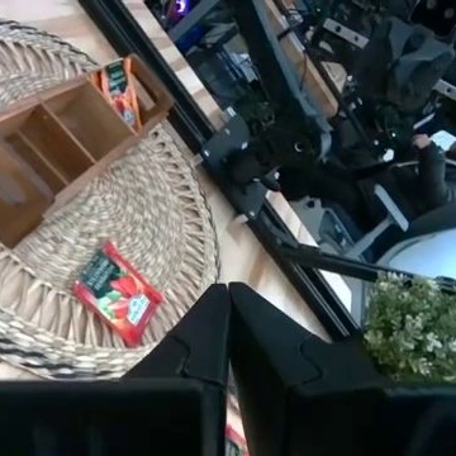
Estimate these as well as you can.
Where does the red sachet located at x=112, y=289 sit laterally compared with the fingertips, in inches? Reply in plain English. I'd say 3.1 inches to the left.
how far do the fingers have to go forward to get to the red sachet located at x=112, y=289
Answer in inches. Reply in plain English. 8.6 inches more.
